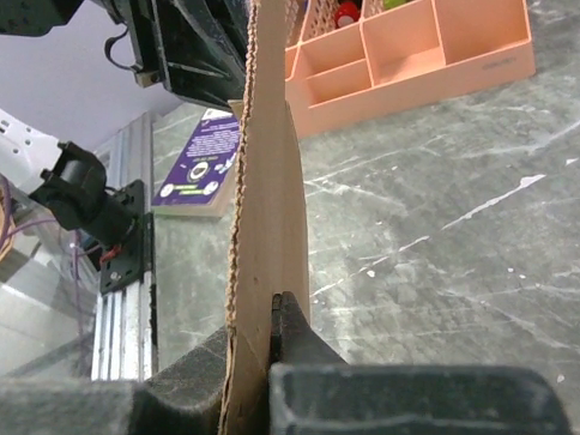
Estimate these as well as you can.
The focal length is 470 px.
point (569,265) vs point (5,288), which is further away
Point (5,288) is the farther one.
Estimate the camera's range to point (446,206).
Roughly 44.8 cm from the viewpoint.
Need depth of point (381,355) from the camera.
Somewhere near 39.2 cm.
